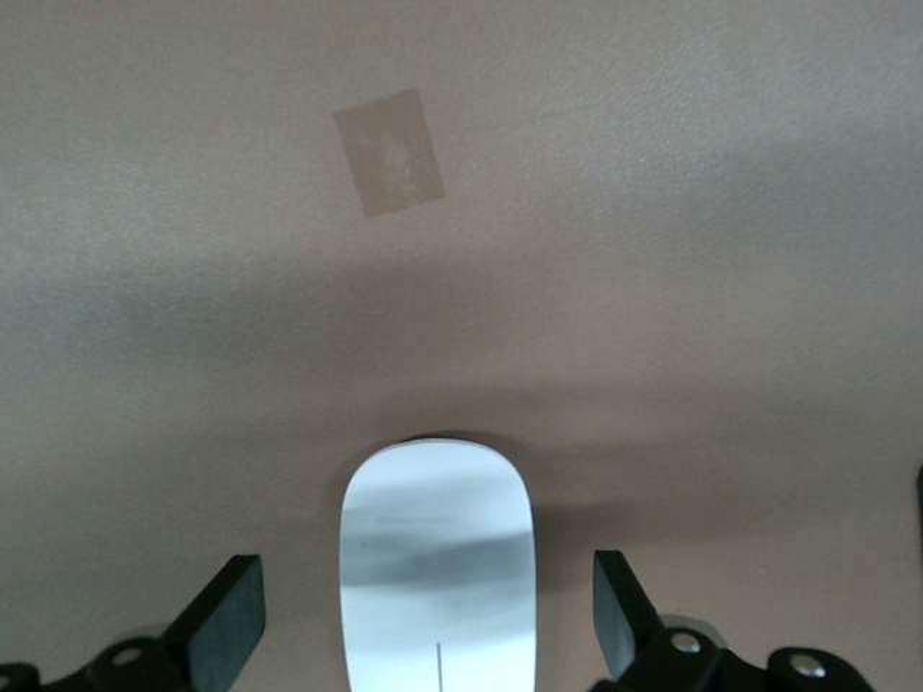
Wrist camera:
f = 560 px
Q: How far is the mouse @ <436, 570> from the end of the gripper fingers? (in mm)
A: 5 mm
